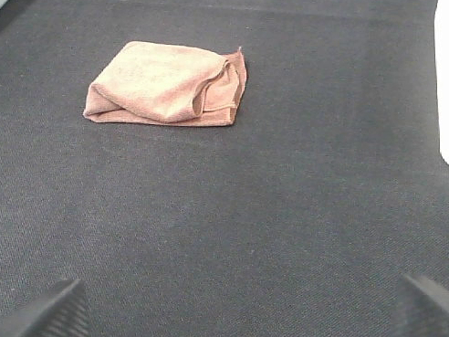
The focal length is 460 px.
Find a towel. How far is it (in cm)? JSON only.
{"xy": [157, 84], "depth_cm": 53.7}
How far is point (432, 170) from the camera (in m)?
0.470
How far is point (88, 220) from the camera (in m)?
0.454
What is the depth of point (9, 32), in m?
0.676
